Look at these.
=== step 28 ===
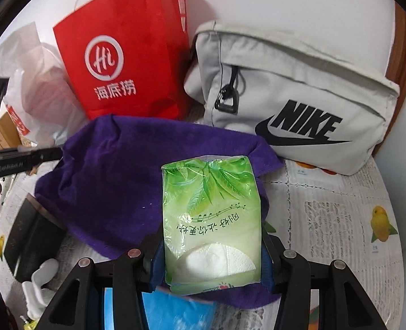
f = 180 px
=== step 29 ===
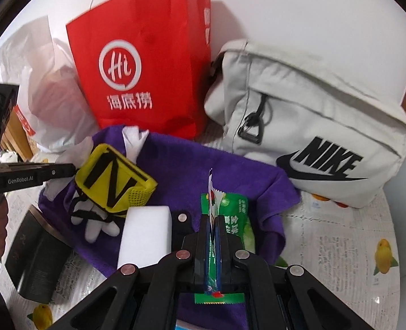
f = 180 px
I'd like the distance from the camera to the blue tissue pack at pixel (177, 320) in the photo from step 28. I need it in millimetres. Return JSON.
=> {"value_mm": 84}
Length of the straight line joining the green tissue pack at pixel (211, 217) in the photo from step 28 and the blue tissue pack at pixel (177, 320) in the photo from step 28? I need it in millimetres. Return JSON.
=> {"value_mm": 81}
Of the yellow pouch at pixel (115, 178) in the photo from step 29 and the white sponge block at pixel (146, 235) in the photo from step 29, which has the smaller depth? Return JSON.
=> {"value": "white sponge block"}
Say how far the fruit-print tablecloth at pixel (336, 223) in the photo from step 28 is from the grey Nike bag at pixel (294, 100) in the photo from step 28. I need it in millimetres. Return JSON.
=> {"value_mm": 168}
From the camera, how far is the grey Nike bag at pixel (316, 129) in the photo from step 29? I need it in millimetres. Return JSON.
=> {"value_mm": 169}
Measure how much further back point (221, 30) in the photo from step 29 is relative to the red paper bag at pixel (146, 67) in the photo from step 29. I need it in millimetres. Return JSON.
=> {"value_mm": 37}
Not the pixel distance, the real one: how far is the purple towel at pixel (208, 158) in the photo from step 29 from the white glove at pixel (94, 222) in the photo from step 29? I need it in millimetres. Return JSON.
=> {"value_mm": 184}
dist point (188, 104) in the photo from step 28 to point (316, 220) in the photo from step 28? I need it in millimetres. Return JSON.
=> {"value_mm": 293}
